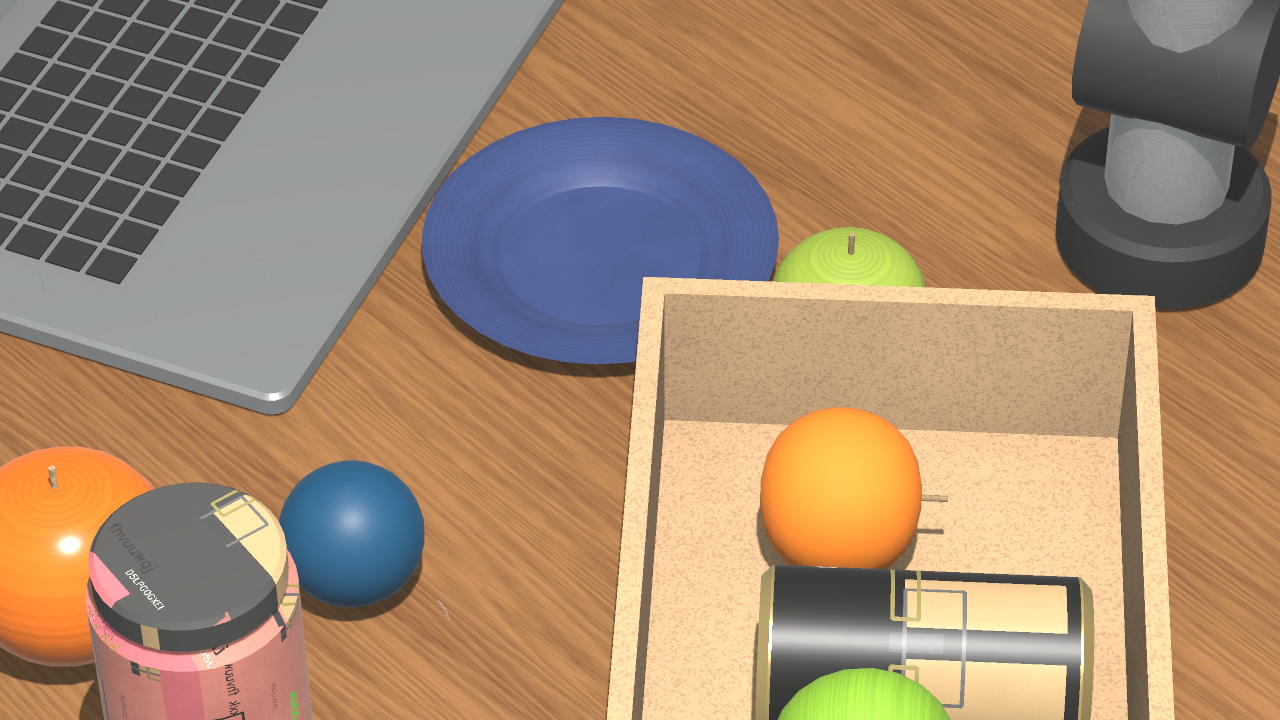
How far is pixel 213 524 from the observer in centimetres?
135.9

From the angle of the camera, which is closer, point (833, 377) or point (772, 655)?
point (772, 655)

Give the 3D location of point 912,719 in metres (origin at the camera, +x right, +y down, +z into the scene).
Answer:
(0.095, 0.125, 1.375)

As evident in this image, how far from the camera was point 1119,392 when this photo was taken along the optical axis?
156.6 cm

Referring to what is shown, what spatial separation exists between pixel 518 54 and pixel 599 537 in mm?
280

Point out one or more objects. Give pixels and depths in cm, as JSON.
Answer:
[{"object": "can", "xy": [931, 637], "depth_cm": 143.0}, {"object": "jar", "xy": [196, 610], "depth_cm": 133.1}]

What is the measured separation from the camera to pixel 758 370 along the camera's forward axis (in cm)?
157.0

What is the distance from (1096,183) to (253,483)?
1.221 feet

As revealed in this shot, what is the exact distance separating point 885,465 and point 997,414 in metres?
0.103

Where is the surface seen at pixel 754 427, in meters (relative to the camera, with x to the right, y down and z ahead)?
(0.046, 0.027, 1.590)

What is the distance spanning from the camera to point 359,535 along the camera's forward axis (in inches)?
58.61

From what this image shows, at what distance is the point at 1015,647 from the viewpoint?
56.22 inches

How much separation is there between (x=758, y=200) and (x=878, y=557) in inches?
8.83

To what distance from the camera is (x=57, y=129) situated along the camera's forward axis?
1.704 metres

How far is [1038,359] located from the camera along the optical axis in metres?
1.556

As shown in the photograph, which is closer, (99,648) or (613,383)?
(99,648)

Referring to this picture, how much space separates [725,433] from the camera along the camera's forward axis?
62.51 inches

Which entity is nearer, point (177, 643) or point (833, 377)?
point (177, 643)
